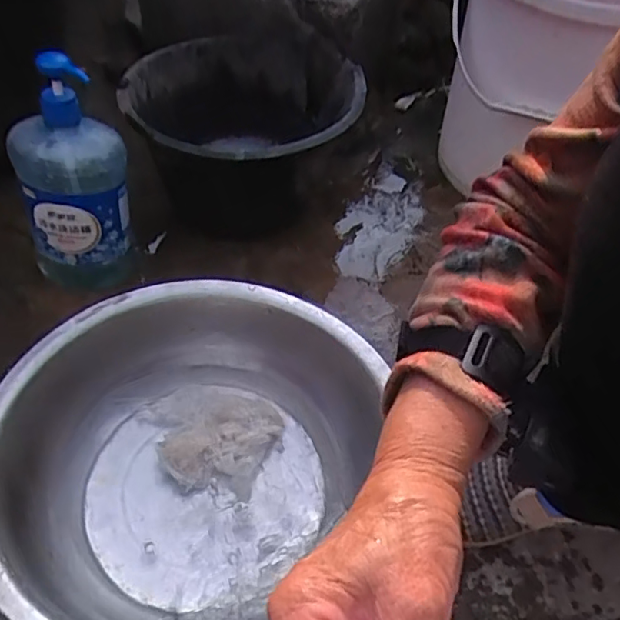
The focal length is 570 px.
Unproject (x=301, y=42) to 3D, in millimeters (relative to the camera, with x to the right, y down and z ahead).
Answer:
(-13, -397, 851)

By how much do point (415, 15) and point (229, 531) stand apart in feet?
2.665

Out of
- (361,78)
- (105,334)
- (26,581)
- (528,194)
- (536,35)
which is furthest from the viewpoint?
(361,78)

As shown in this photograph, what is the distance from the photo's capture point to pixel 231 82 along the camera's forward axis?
2.700ft

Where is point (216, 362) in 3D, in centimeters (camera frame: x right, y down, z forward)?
(-10.2, 5.8, 62.8)

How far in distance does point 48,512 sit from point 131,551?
7.9 centimetres

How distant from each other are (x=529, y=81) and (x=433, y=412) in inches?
21.31

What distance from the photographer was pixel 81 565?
484 mm

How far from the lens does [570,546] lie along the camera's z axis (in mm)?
531

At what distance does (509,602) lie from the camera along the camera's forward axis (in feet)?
1.638

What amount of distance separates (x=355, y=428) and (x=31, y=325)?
397mm

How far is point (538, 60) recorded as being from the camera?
65.7 cm

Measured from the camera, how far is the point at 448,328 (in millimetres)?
311

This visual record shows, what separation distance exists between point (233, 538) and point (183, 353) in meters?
0.196

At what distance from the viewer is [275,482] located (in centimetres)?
54.8

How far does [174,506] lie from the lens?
536 mm

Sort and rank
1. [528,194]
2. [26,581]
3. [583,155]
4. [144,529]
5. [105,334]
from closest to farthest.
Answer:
[583,155], [528,194], [26,581], [144,529], [105,334]

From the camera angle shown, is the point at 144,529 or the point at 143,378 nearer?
the point at 144,529

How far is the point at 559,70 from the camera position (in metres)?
0.663

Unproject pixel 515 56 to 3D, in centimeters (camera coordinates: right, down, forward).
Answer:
(23.6, -29.1, 65.9)

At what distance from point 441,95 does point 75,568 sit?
906mm

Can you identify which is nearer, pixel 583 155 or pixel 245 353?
pixel 583 155

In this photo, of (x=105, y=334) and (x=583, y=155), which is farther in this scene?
(x=105, y=334)
